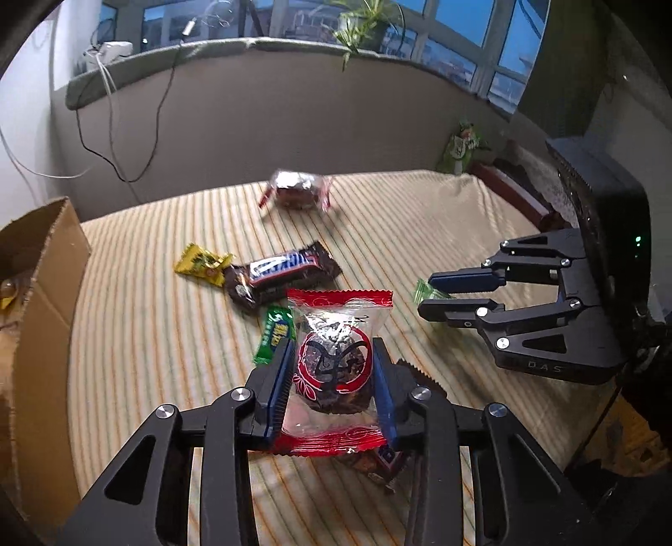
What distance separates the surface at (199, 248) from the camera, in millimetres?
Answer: 193 millimetres
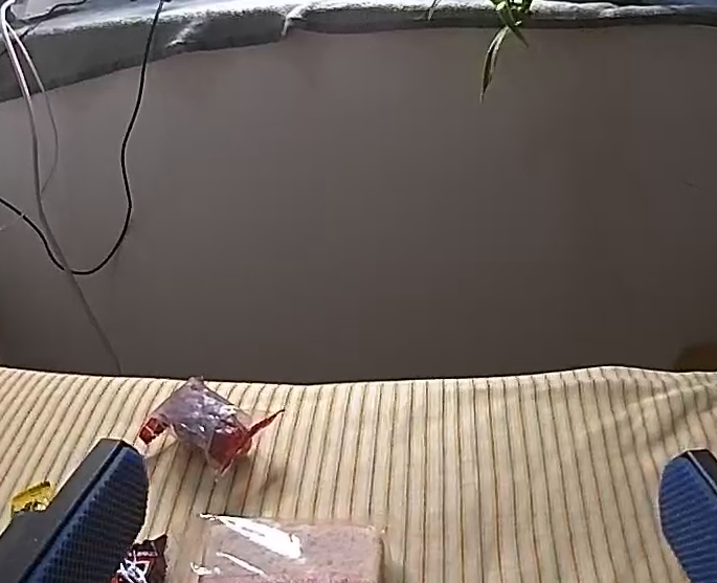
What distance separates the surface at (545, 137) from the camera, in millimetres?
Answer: 661 millimetres
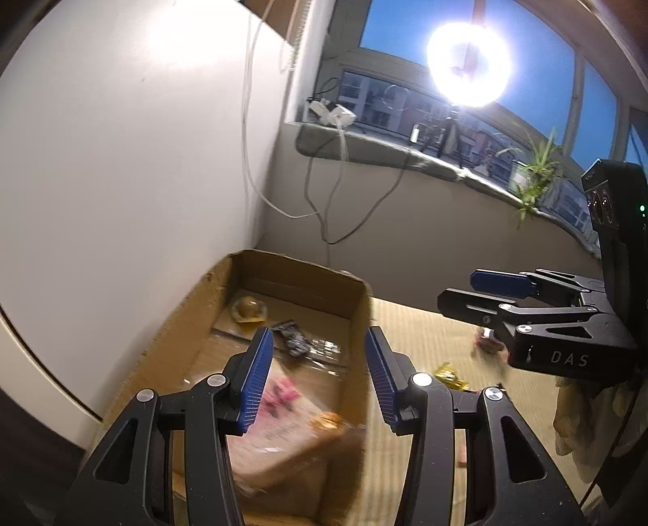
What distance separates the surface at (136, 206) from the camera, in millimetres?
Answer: 184 millimetres
